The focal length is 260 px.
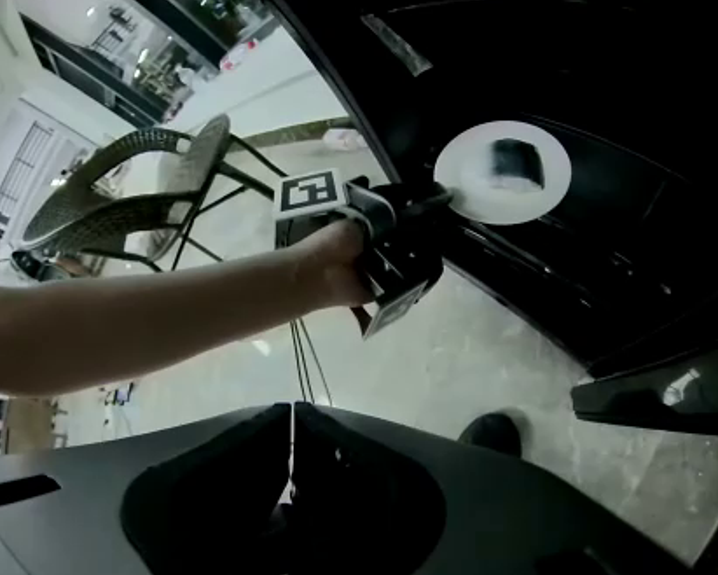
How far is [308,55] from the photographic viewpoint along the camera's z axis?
19.0 centimetres

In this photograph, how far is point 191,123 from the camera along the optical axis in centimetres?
112.7

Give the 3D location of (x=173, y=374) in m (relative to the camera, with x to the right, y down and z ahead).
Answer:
(-0.723, 0.367, 0.862)

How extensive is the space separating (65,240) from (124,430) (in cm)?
126.4

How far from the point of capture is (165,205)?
355 millimetres

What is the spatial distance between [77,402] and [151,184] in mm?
2063

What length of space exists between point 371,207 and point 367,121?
0.11 meters

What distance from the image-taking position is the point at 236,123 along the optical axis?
99.4 cm

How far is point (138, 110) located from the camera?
5.951 ft

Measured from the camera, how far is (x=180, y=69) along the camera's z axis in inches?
32.28

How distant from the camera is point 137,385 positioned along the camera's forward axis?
992 mm

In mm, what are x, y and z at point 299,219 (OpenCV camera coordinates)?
(-49, -58, 215)

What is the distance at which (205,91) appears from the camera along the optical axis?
96.5 cm

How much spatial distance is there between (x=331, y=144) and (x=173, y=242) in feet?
2.06

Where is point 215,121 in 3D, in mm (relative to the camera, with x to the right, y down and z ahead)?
(-334, -417, 518)

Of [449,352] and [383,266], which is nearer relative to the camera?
[383,266]

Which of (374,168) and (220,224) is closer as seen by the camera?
(374,168)

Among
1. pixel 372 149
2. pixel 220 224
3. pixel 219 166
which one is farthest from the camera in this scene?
pixel 220 224

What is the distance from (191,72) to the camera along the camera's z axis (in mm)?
848

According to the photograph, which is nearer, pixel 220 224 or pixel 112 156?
pixel 112 156

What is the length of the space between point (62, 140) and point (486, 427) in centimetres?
572.9

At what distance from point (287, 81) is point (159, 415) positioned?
1332mm

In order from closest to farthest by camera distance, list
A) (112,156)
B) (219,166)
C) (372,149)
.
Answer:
(372,149) < (219,166) < (112,156)
